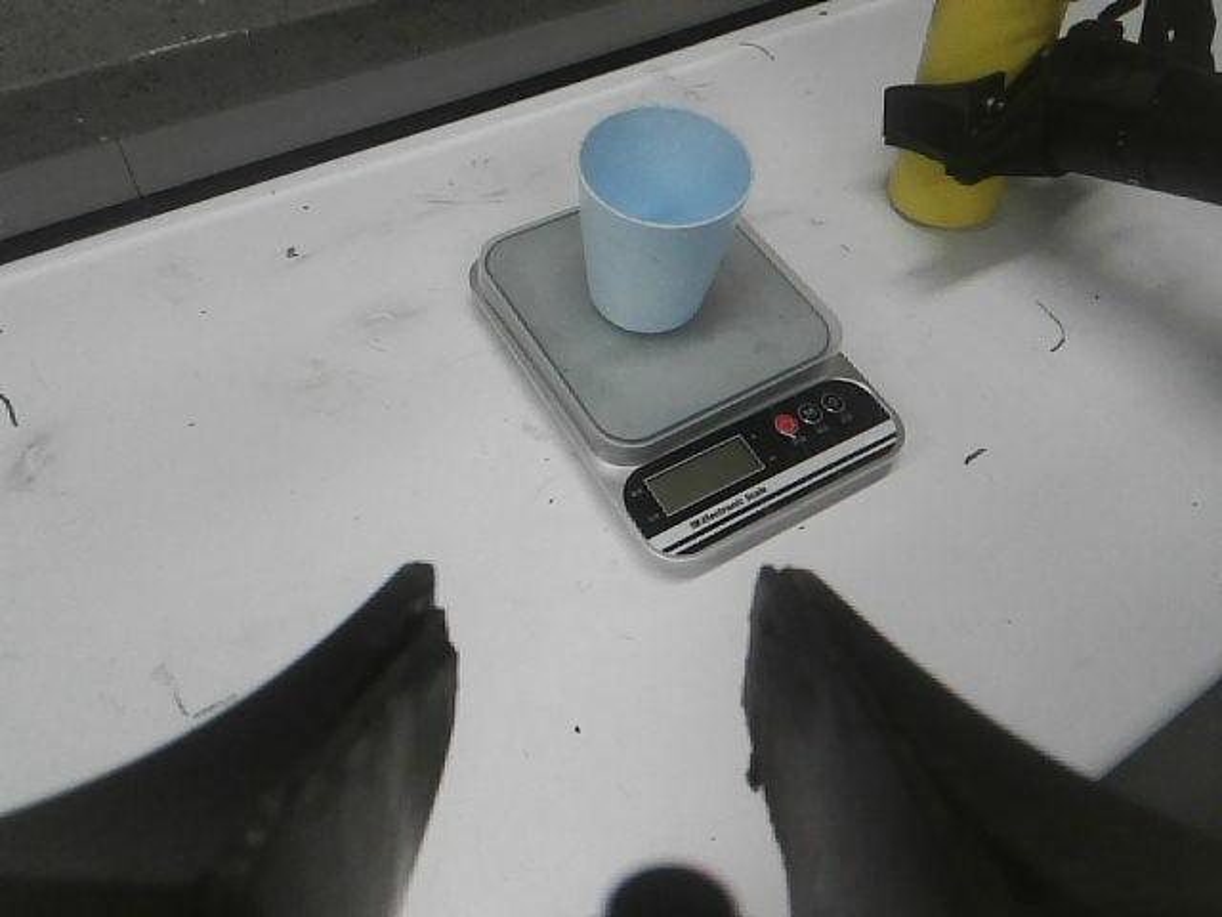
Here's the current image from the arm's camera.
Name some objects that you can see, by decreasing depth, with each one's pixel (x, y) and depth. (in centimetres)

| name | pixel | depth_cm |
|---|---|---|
| light blue cup | [663, 191] | 44.2 |
| electronic kitchen scale | [711, 436] | 43.3 |

